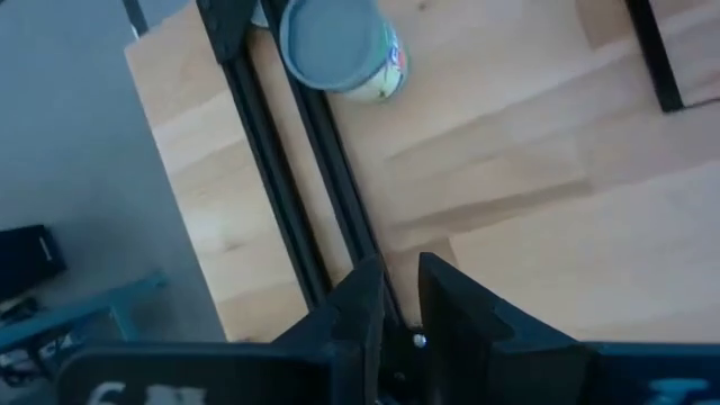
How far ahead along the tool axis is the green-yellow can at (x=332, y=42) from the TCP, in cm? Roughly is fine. About 14 cm
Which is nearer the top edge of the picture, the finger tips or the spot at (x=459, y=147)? The spot at (x=459, y=147)
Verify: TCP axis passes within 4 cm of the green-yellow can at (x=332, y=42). No
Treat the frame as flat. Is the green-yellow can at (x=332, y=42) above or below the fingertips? Above
